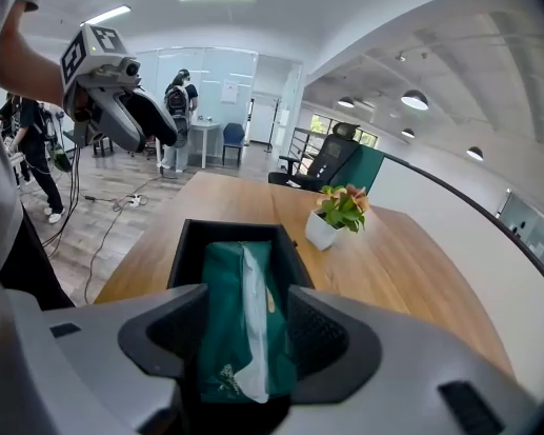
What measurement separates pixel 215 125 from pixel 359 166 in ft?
8.339

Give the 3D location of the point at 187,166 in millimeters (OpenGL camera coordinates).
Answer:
(-1524, 921, -2541)

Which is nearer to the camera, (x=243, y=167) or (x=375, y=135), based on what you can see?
(x=243, y=167)

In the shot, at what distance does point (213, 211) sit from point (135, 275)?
0.216 m

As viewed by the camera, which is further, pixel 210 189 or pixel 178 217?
pixel 210 189

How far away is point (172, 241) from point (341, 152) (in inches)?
60.46

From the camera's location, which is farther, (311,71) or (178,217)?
(311,71)

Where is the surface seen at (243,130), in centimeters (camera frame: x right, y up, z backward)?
(-59.2, 192.1, -313.4)

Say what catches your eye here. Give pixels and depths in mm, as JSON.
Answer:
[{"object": "green tissue pack", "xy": [221, 289], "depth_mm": 131}, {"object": "white tissue", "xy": [254, 311], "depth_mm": 115}]

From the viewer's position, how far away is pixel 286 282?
0.167 meters

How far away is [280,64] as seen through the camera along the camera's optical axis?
292.3 cm

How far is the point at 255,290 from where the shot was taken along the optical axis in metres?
0.129

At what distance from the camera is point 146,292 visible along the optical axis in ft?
0.555

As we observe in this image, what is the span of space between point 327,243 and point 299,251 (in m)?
0.060

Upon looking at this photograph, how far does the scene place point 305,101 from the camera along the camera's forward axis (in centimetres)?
457.7

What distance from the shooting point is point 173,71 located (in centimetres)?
223.1

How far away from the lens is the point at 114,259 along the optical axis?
2.714 feet

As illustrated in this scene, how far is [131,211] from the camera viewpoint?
127.0cm
